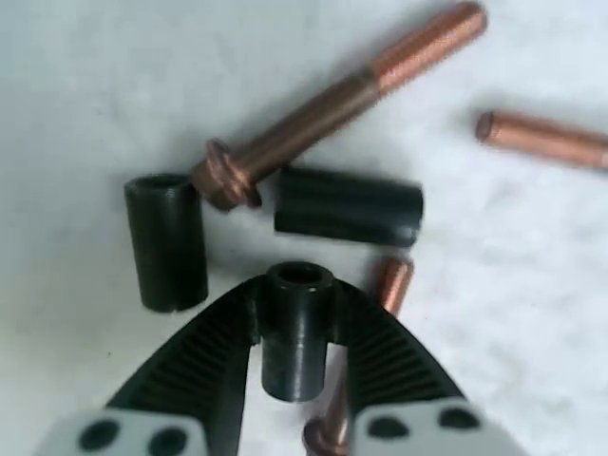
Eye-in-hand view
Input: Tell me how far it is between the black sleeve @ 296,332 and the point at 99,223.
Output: 7.0 cm
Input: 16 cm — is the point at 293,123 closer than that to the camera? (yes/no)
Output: yes
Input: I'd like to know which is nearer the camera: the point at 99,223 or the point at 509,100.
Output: the point at 509,100
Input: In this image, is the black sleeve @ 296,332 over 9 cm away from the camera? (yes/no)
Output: yes
